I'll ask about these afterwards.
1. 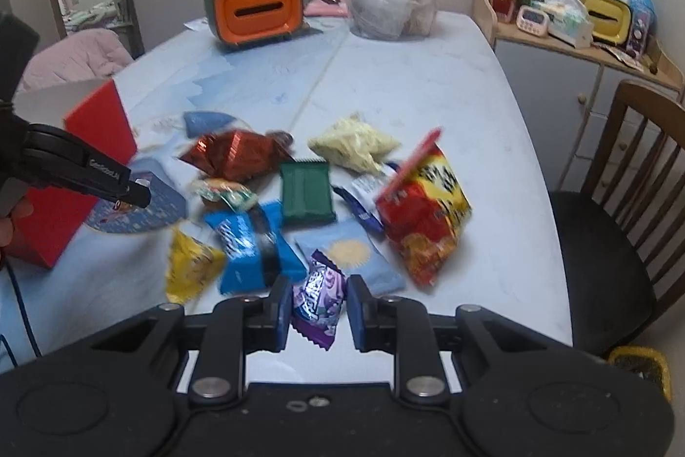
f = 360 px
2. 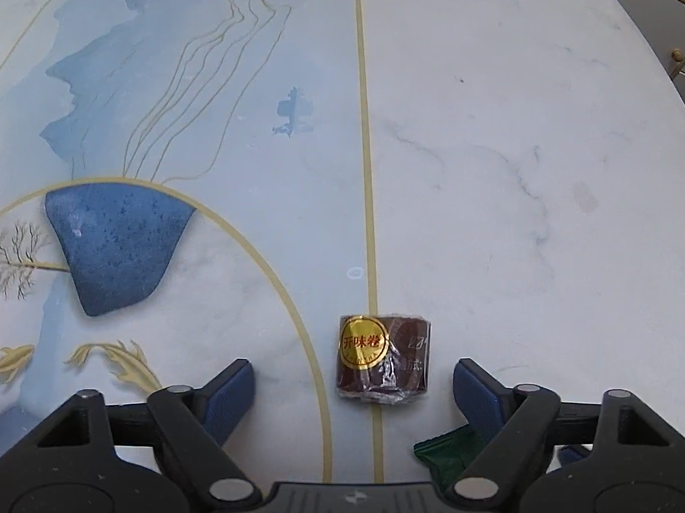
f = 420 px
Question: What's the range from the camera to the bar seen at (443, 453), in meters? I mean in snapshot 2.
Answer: 0.146 m

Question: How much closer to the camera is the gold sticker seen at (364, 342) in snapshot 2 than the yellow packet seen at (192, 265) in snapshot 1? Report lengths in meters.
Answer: 0.113 m

